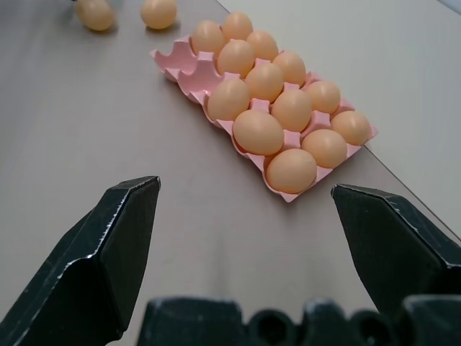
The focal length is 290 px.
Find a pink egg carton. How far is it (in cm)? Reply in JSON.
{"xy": [194, 72], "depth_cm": 31.9}
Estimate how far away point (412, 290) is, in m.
0.06
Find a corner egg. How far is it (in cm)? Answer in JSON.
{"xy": [325, 144], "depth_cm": 26.1}
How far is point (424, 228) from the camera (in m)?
0.06
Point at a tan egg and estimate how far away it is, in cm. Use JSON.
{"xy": [351, 124], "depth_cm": 27.8}
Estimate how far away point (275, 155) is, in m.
0.26
